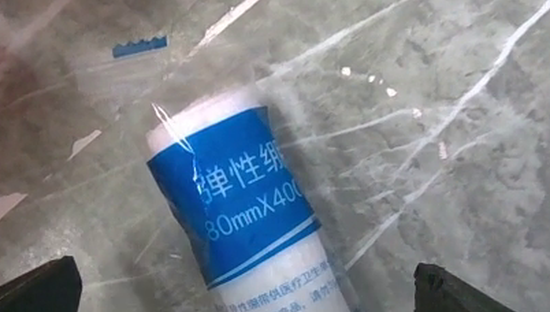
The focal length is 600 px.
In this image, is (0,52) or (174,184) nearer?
(174,184)

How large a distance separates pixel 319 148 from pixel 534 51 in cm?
6.2

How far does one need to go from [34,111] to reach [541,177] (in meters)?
0.141

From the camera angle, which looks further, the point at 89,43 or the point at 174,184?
the point at 89,43

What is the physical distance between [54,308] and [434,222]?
100 millimetres

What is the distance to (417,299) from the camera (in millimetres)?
142

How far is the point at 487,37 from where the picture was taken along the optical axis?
0.525ft

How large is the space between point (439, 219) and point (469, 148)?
21 millimetres

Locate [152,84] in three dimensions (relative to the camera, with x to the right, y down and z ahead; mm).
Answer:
(-34, -20, 166)

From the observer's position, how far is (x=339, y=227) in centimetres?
16.4

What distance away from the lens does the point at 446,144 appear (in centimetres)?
16.1

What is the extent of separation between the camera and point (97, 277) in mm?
169

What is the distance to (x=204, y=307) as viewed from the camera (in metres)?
0.167

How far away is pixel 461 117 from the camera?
0.161 metres

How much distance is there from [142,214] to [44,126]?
37mm

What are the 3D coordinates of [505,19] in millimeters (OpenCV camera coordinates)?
(60, -35, 160)

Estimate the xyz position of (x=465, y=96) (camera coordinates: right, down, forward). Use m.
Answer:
(0.051, -0.016, 0.161)

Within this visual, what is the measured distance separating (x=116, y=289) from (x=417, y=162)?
0.303ft

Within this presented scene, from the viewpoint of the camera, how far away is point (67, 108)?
0.168 metres

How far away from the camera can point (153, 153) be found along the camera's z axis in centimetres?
14.1

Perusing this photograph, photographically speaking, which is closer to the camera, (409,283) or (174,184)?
(174,184)
